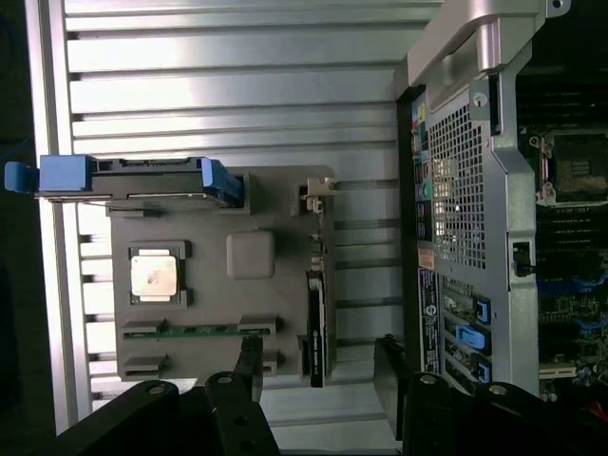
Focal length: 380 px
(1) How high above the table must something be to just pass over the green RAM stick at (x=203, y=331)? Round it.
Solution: About 3 cm.
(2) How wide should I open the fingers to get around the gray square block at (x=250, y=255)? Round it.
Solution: About 3 cm.
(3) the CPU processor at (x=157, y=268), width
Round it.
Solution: About 5 cm.
